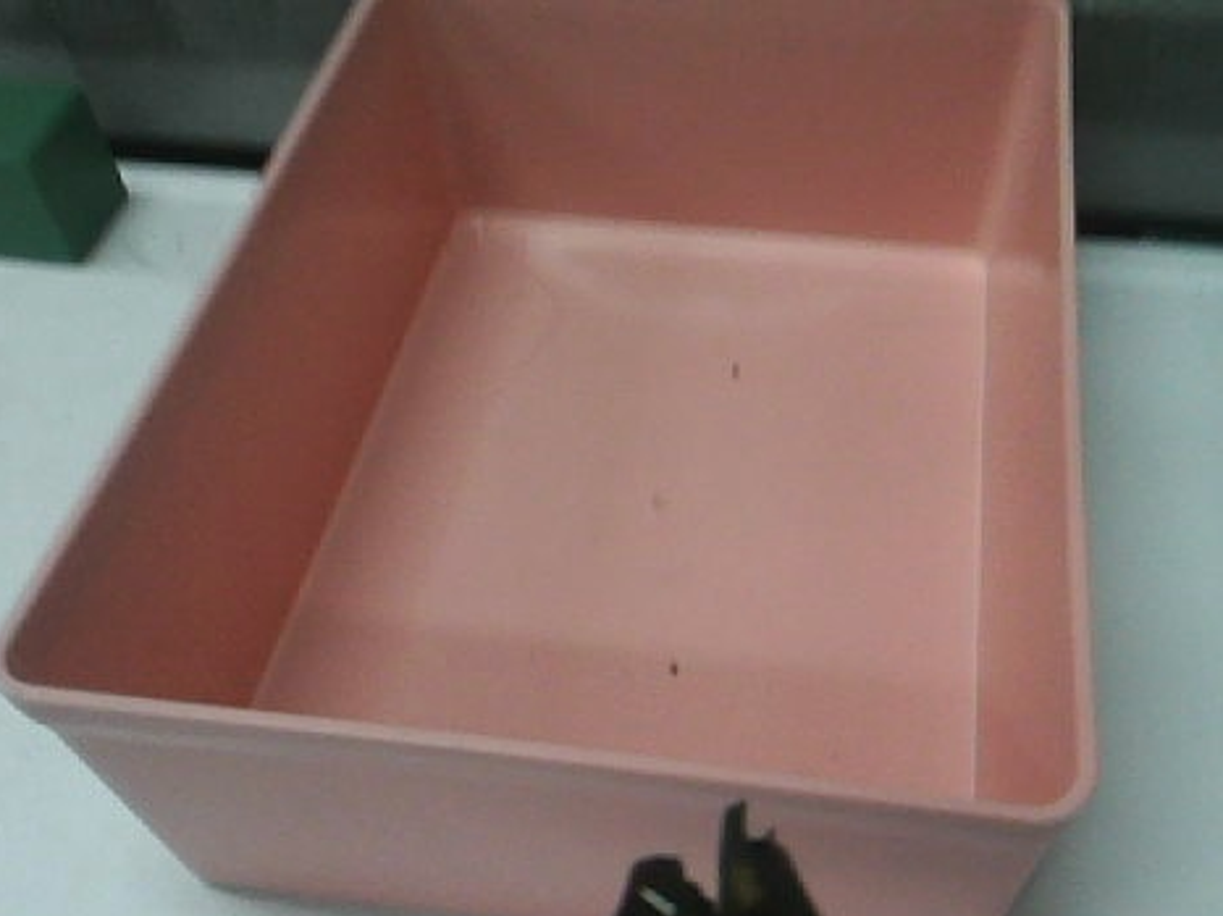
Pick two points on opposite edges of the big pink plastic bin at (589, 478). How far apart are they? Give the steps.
Actual size ≈ 23.8 cm
Edges: (95, 486), (1079, 486)
Size in pixels = 1079 - 95 = 984 px
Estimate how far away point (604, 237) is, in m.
0.528
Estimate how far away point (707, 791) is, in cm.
26.5
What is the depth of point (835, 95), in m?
0.471
